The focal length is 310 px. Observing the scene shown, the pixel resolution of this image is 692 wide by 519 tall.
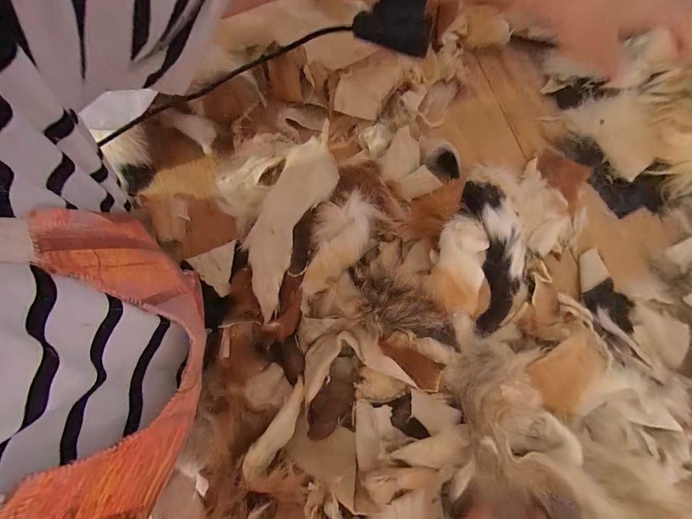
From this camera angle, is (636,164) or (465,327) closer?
(465,327)

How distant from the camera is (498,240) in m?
0.340

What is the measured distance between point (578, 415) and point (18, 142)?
1.701 ft

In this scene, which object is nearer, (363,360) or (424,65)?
(363,360)

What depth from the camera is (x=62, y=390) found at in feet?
0.638

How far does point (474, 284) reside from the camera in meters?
0.322

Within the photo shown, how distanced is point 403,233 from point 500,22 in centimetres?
37.6

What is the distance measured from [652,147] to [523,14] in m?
0.266

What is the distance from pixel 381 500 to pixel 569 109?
59.2 cm

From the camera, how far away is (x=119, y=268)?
9.29 inches

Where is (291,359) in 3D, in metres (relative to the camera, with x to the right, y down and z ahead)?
(-0.064, 0.118, 0.365)

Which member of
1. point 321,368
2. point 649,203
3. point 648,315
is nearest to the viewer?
point 321,368

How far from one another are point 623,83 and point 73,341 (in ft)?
2.271

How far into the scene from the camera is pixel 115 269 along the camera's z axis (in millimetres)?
232

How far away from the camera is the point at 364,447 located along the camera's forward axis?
0.316m

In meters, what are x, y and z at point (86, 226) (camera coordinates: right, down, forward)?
(-0.181, -0.023, 0.216)

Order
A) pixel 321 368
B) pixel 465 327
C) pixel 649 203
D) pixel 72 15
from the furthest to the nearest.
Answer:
1. pixel 649 203
2. pixel 321 368
3. pixel 465 327
4. pixel 72 15

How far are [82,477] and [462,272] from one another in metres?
0.338

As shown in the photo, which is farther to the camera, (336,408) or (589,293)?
(589,293)

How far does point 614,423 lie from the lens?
34.0 centimetres

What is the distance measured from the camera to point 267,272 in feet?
1.263

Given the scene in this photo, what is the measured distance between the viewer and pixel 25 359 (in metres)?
0.177

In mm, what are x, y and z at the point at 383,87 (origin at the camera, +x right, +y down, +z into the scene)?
(54, -249, 449)
